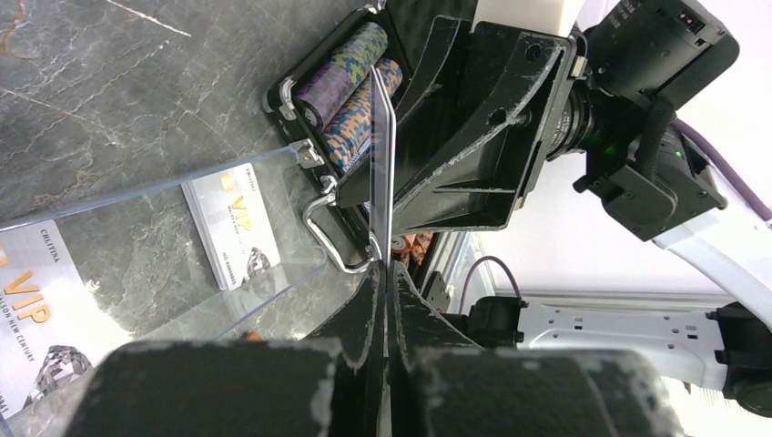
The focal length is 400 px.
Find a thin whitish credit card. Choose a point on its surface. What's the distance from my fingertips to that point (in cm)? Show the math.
Where the fingertips would meet: at (387, 269), depth ~ 14.9 cm
Thin whitish credit card: at (231, 220), depth ~ 29.1 cm
Ahead = object depth - fingertip depth = 29.1 - 14.9 = 14.2 cm
Right of the fingertips ~ -11.7 cm
Down from the fingertips ~ -1.8 cm
Distance = sqrt(ahead**2 + right**2 + down**2) = sqrt(14.2**2 + (-11.7)**2 + (-1.8)**2) = 18.5 cm
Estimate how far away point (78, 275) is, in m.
0.220
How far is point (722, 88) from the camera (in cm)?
51.0
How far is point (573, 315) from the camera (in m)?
0.459
